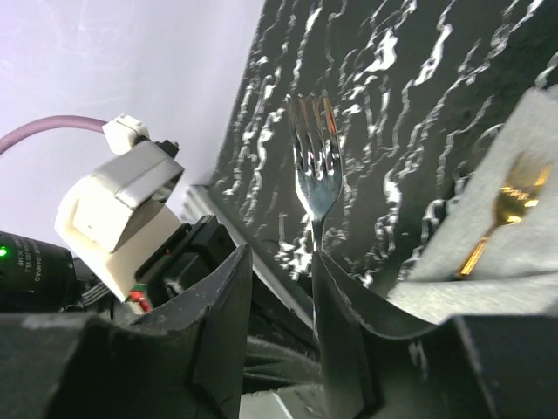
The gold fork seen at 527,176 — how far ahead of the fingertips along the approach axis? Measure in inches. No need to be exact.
4 in
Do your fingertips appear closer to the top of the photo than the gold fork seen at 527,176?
no
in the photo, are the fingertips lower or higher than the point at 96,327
higher
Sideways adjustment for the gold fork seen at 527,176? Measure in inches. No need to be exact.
7 in right
